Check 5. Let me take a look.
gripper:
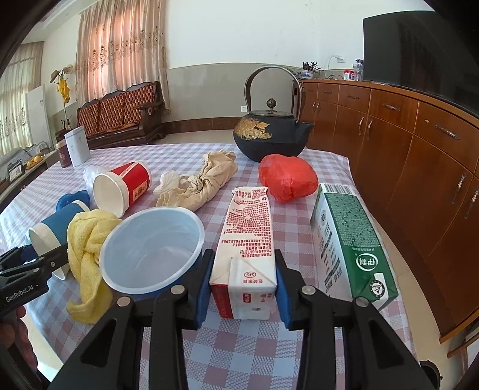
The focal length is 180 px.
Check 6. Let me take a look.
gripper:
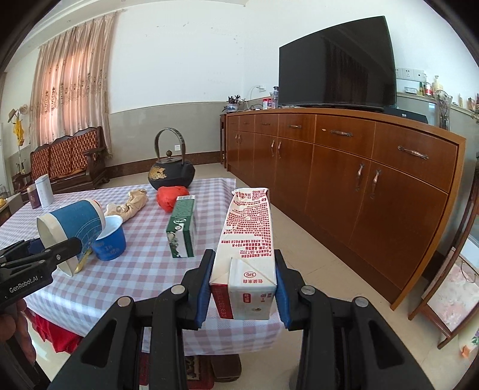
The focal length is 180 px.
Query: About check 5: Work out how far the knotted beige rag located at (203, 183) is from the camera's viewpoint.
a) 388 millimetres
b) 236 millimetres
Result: b
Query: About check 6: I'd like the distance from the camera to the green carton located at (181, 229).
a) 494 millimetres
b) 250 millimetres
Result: b
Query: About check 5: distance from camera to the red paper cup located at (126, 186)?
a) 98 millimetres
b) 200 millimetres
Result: b
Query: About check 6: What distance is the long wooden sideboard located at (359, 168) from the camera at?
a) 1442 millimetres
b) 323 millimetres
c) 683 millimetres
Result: c
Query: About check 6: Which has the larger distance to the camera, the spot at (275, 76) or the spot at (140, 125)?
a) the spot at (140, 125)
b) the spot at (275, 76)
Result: a
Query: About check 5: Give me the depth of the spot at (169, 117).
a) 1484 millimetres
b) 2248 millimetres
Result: b
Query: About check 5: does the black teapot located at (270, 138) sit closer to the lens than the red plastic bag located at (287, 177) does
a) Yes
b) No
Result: b
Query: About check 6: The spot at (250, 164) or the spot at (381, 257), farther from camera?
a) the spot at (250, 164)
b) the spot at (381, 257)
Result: a
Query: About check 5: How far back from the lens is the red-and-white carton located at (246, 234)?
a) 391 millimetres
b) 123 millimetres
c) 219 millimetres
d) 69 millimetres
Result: b
